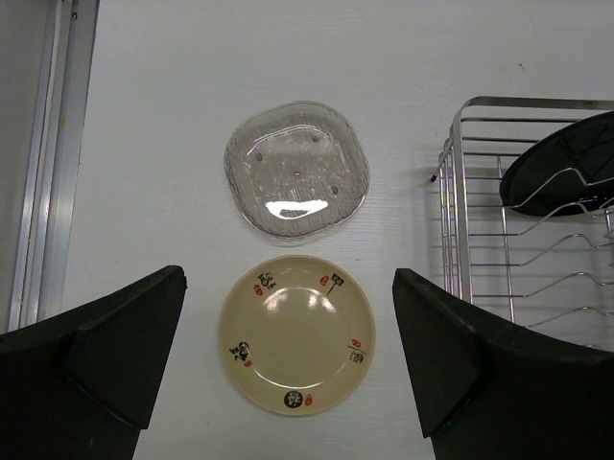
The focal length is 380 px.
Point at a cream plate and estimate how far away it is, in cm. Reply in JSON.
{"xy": [297, 330], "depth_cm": 37.4}
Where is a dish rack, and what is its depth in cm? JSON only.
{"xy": [538, 272], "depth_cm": 39.5}
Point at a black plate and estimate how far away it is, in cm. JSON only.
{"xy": [582, 146], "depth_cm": 29.8}
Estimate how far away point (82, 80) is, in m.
0.46
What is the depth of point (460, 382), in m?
0.09
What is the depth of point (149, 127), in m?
0.42
